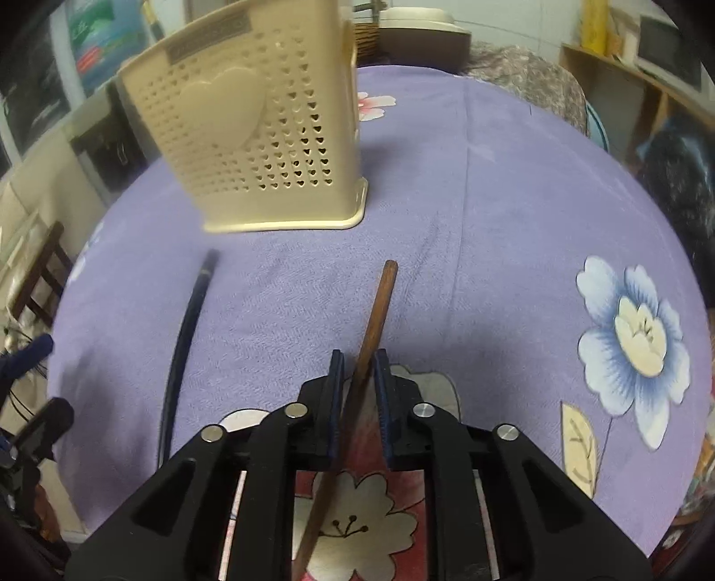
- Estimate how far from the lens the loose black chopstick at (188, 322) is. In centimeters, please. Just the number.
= 15.6
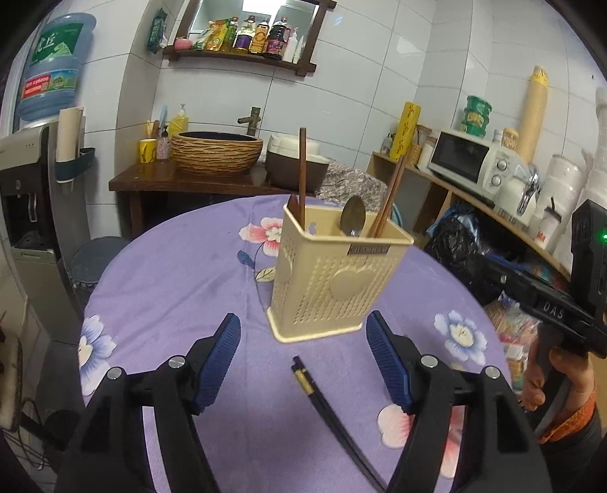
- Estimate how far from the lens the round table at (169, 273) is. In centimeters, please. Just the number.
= 31.7
